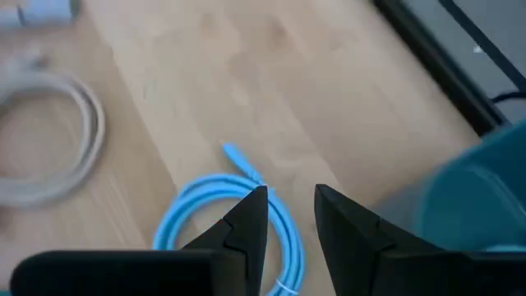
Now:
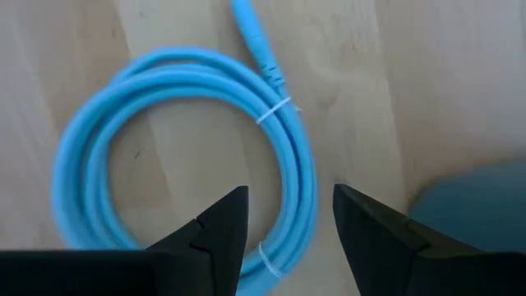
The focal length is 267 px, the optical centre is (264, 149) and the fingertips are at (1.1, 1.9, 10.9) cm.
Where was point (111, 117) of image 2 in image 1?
[176, 221]
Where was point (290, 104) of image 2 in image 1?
[266, 188]
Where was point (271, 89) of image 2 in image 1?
[254, 183]
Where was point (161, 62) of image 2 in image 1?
[197, 185]
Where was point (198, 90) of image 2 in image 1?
[218, 194]
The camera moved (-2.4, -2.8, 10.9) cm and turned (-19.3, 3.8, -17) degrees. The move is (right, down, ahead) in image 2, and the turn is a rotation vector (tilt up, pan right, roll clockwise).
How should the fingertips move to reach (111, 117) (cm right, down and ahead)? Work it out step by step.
Same point in image 1: (176, 221)
Lens distortion: small
With the camera's turn undone = (176, 221) rotated by (19.3, -3.8, 17) degrees = (153, 100)
Parallax in x = 153 − 111 = 42 px
Pixels from centre = 153 − 264 = -111 px
Depth = (focal length × move right − pixels from centre × move ahead) ÷ parallax = (267 × (-2.4) − (-111) × 10.9) ÷ 42 = (-640.8 − (-1209.9)) ÷ 42 = 569.1 ÷ 42 = 13.6 cm
Right of the camera = (x − centre x) × depth ÷ focal length = (111 − 264) × 13.6 ÷ 267 = -7.8 cm
Down from the camera = (y − centre y) × depth ÷ focal length = (117 − 149) × 13.6 ÷ 267 = -1.6 cm
Offset = (right, down, depth) − fingertips = (-7.8, -1.6, 13.6) − (1.1, 1.9, 10.9) = (-8.9, -3.5, 2.7) cm
If I closed now, would that point be between the fingertips? no
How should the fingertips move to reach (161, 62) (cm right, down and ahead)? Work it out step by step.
Same point in image 1: (197, 185)
Lens distortion: small, but the parallax is too slight for a reliable depth
Depth ≈ 13.5 cm
Right of the camera = (x − centre x) × depth ÷ focal length = (161 − 264) × 13.5 ÷ 267 = -5.2 cm
Down from the camera = (y − centre y) × depth ÷ focal length = (62 − 149) × 13.5 ÷ 267 = -4.4 cm
Offset = (right, down, depth) − fingertips = (-5.2, -4.4, 13.5) − (1.1, 1.9, 10.9) = (-6.3, -6.3, 2.6) cm
If I closed now, would that point be between the fingertips? no
